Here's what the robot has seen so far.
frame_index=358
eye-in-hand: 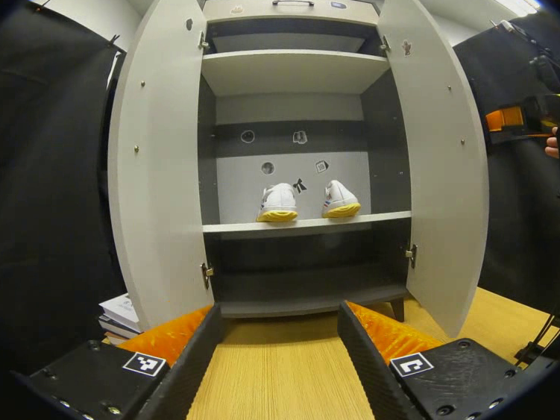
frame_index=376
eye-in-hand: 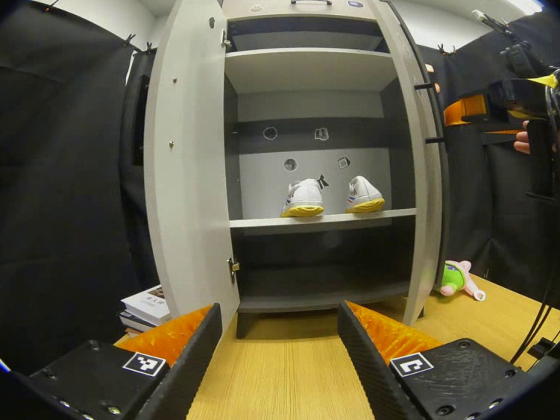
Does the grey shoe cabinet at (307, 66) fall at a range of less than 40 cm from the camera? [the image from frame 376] No
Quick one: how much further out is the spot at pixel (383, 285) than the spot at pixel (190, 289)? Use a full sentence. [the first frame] The front-to-back separation from the spot at pixel (190, 289) back to the spot at pixel (383, 285) is 13.7 cm.
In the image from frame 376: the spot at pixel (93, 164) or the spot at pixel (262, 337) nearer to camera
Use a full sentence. Depth-wise, of the spot at pixel (93, 164) and the spot at pixel (262, 337), the nearer is the spot at pixel (262, 337).
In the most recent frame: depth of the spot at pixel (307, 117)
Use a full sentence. The spot at pixel (307, 117) is at a depth of 68.6 cm.
